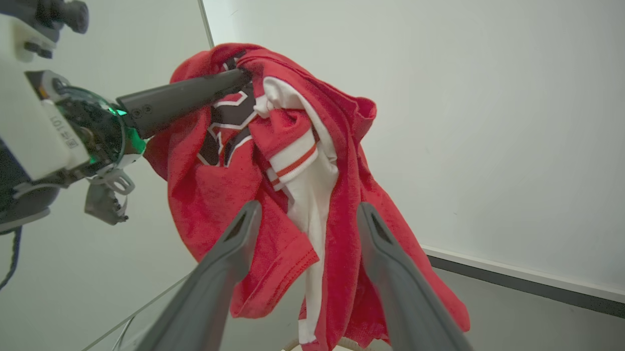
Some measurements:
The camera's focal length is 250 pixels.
> Which is the closer of the two, the surface at [526, 8] or the clothing seen at [292, 158]?
The clothing seen at [292, 158]
> How far are the surface at [575, 308] and the surface at [252, 308] from each other, in centimetres?
~75.4cm
